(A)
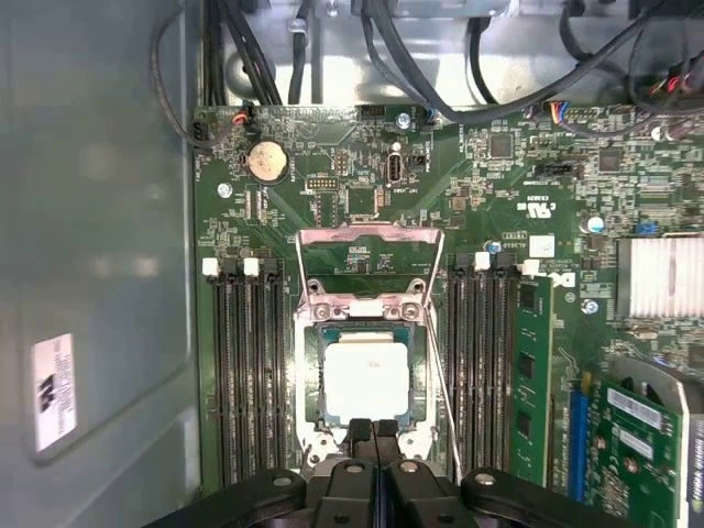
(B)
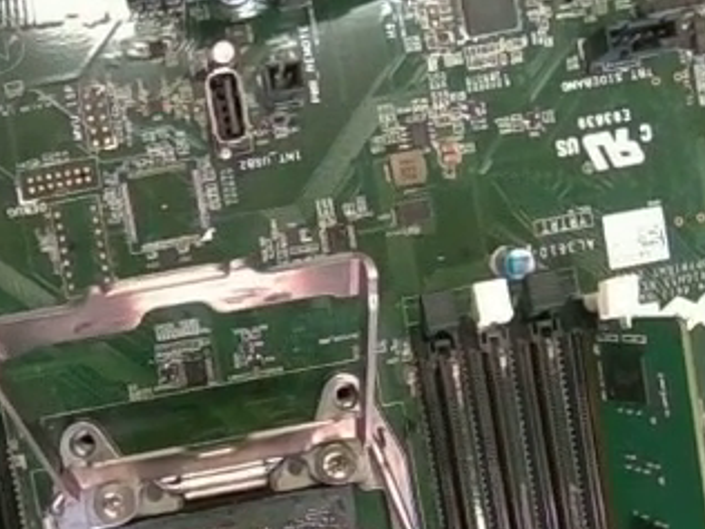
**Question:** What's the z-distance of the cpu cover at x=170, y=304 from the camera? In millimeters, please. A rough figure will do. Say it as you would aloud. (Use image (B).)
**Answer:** one hundred eighty-two millimetres

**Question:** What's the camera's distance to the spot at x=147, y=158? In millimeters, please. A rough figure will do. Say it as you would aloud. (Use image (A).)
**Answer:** one hundred eighty-three millimetres

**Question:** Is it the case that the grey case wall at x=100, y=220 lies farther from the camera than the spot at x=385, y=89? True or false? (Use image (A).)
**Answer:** false

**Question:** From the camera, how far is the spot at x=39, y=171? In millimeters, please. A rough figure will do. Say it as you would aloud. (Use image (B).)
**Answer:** one hundred seventy-nine millimetres

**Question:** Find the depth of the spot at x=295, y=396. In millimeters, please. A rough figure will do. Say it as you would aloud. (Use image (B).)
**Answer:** one hundred eighty-four millimetres

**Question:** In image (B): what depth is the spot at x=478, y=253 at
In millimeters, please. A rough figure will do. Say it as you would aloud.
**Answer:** one hundred ninety-one millimetres

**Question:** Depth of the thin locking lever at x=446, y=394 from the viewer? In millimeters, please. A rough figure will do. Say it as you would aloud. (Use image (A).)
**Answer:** two hundred thirty-two millimetres

